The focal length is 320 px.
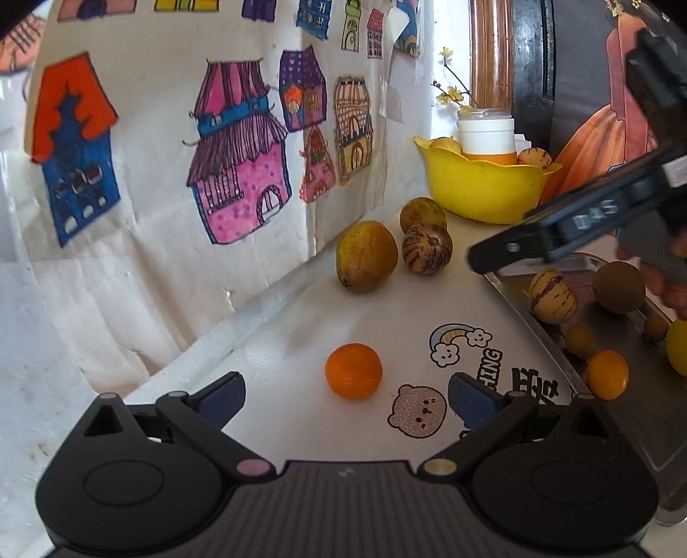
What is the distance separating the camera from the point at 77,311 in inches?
4.09

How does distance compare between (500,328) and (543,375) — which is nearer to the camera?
(543,375)

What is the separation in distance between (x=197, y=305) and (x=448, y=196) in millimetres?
356

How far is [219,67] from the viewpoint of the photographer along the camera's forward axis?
0.129 m

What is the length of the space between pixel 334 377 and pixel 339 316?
0.264ft

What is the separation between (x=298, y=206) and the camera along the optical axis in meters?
0.225

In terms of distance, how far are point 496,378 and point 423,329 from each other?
68 mm

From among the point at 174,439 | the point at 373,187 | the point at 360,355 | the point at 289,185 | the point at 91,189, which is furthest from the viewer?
the point at 373,187

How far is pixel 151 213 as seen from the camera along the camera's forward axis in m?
0.132

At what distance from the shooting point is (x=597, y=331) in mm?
224

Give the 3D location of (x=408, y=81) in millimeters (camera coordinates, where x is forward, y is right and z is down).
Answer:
(363, 86, -303)

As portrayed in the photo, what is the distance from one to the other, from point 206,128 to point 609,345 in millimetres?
342

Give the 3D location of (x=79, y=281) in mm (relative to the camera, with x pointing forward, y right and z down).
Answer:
(104, -118, -8)

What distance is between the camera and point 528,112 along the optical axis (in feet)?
1.835

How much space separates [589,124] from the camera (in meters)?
0.499

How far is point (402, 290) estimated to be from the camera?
279mm

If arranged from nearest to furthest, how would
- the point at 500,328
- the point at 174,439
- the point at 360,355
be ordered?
the point at 174,439
the point at 360,355
the point at 500,328

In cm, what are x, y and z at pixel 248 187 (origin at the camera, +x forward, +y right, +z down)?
(18.4, -6.1, -7.0)

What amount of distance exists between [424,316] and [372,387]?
0.313 feet

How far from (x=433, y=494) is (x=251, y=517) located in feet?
0.114

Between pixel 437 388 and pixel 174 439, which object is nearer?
pixel 174 439

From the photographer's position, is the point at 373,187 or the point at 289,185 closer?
the point at 289,185

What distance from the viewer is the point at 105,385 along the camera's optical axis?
10.7 centimetres
